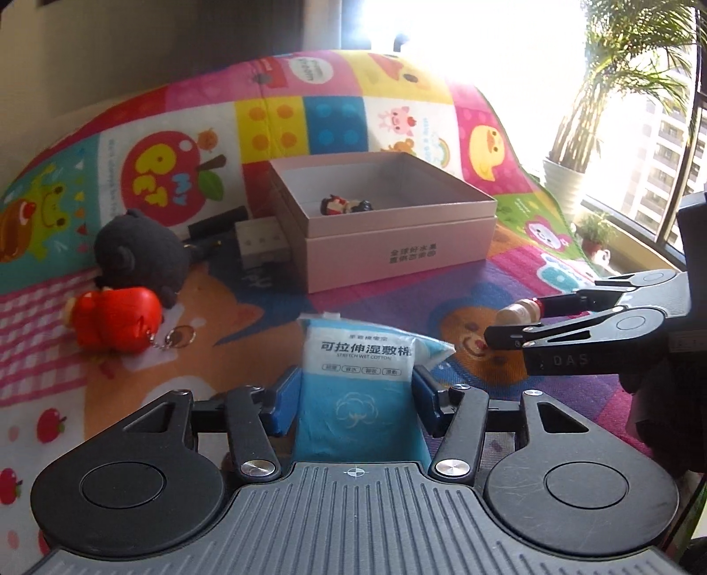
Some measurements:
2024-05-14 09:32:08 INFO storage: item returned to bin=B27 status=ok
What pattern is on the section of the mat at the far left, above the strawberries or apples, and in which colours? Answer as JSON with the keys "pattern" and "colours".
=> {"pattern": "checked", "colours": ["pink", "white"]}
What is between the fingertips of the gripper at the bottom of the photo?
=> A blue-and-white soft pack with Chinese writing on it is between its fingertips.
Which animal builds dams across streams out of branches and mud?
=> The beaver
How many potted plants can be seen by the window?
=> There are two potted plants by the window.
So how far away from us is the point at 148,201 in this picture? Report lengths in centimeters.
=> 34.0 centimetres
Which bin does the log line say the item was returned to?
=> Bin B27
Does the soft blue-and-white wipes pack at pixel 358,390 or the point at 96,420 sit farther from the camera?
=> the point at 96,420
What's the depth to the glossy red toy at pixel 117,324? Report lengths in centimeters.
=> 18.3 centimetres
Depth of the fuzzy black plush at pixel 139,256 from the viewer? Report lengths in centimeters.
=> 20.9 centimetres
